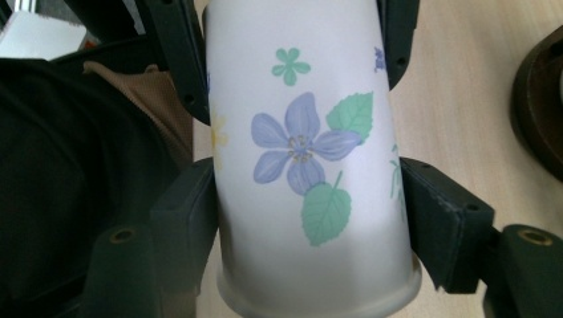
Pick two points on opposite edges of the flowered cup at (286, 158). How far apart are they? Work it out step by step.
Physical span ≈ 4.3 cm
Opposite edges: (215, 162), (396, 153)
Span in pixels = √((396 - 215)² + (162 - 153)²) = 181 px
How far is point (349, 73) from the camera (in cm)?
6.1
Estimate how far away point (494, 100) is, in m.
0.159
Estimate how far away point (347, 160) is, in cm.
5.9
